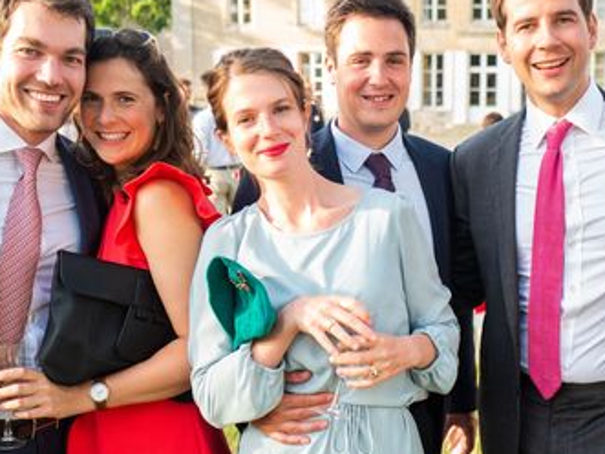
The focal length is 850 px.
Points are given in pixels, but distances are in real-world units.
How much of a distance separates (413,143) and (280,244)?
983 mm

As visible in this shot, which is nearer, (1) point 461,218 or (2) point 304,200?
(2) point 304,200

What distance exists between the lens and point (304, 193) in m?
2.54

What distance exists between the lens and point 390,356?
2.26 m

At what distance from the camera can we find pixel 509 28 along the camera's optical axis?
2952mm

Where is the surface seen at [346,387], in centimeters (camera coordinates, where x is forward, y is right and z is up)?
(242, 13, -46)

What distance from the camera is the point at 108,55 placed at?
2.83 metres

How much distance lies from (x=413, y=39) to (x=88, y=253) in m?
1.48

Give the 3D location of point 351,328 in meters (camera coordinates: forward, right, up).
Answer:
(2.24, 0.13, -0.27)

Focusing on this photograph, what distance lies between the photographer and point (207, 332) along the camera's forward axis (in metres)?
2.45

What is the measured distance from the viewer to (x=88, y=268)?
100 inches

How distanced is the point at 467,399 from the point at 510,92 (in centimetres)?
3456

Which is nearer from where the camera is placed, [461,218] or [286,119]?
[286,119]

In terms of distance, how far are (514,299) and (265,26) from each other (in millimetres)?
38659

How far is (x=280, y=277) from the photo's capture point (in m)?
2.48

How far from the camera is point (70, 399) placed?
2570 millimetres

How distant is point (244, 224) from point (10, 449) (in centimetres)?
95

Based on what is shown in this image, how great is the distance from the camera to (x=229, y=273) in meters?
2.34

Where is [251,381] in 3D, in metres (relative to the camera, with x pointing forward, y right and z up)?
(2.32, -0.14, -0.42)

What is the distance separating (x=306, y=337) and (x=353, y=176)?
94 centimetres

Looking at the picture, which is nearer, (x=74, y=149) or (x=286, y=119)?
(x=286, y=119)
